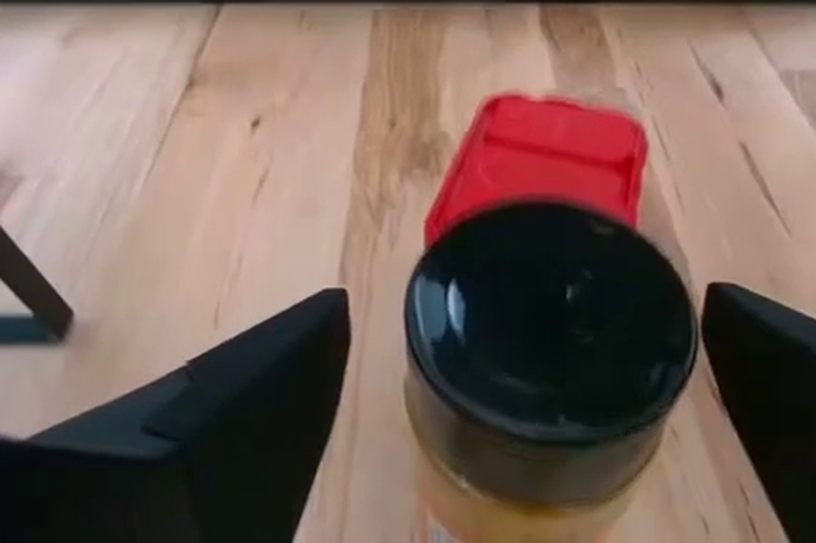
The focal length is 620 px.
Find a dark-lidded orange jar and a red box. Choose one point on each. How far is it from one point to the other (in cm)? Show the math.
Dark-lidded orange jar: at (553, 336), depth ~ 8.8 cm
Red box: at (553, 149), depth ~ 16.1 cm
Offset across the image ~ 3.4 cm
Depth offset = 16.1 - 8.8 = 7.3 cm
Distance = sqrt(offset across the image**2 + depth offset**2) = sqrt(3.4**2 + 7.3**2) = 8.1 cm
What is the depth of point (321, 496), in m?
0.178
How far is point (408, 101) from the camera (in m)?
0.313
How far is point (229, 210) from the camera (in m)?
0.257
